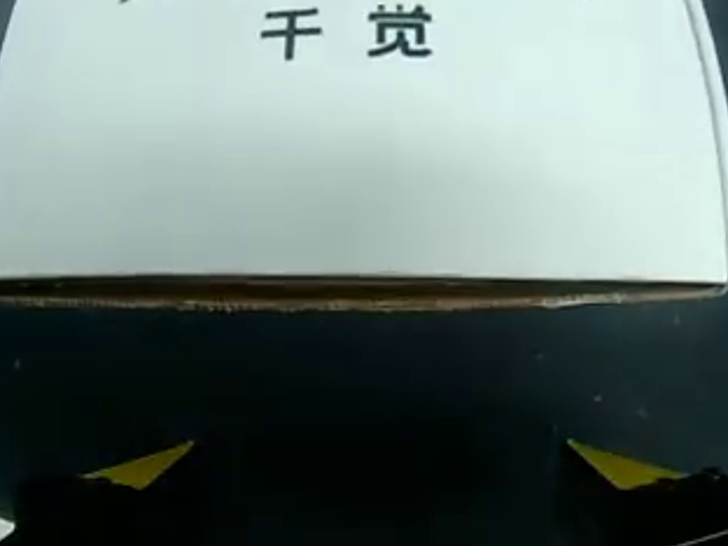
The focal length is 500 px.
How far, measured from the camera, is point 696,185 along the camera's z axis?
0.312 feet

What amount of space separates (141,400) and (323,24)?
121 millimetres

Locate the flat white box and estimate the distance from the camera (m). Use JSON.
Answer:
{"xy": [348, 82], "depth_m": 0.098}

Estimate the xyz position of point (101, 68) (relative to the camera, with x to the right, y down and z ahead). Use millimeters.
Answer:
(-64, -50, 101)

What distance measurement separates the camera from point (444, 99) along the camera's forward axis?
98 millimetres

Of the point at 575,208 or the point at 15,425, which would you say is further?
the point at 15,425

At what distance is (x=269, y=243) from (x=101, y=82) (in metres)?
0.060

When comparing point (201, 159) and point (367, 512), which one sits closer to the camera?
point (201, 159)

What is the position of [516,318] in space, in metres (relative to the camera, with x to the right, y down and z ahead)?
(0.044, 0.013, 0.138)

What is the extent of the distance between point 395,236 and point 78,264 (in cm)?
7.1

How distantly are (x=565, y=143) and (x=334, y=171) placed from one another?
4.9 centimetres

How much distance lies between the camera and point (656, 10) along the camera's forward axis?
0.321 feet

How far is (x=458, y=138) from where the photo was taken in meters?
0.097

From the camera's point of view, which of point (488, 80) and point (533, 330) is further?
point (533, 330)

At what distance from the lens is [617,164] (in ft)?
0.315

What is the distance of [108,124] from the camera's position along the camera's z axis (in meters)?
0.099

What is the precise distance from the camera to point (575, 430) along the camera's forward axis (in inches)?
5.34

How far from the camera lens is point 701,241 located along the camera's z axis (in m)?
0.094
